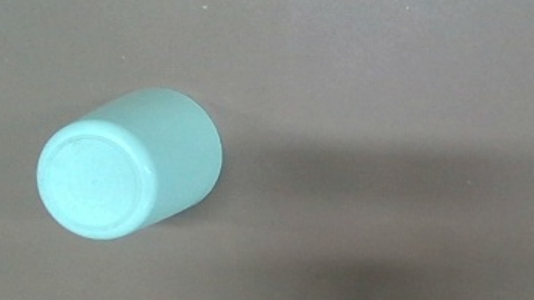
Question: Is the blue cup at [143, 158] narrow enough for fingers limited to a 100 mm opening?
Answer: yes

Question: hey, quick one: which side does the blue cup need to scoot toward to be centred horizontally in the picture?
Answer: right

